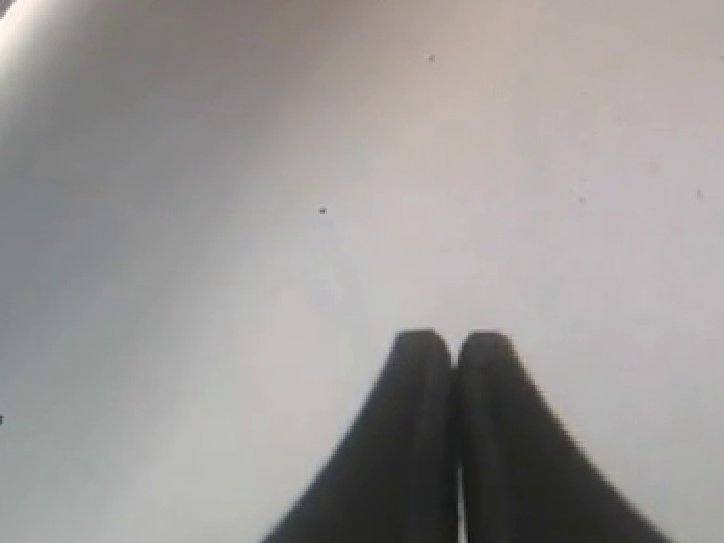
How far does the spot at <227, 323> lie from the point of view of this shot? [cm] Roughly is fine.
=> The camera is 30 centimeters from the spot at <227, 323>.
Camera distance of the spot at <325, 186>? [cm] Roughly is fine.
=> 31 centimeters.
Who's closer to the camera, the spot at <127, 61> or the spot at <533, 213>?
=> Going with the spot at <533, 213>.
